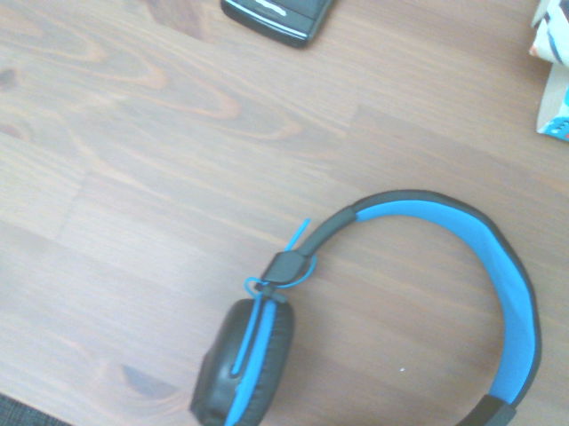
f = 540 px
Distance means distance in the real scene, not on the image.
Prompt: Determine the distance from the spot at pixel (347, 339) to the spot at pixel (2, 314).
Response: Looks like 0.196 metres.

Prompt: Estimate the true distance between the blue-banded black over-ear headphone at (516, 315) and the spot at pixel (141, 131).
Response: roughly 0.230 metres

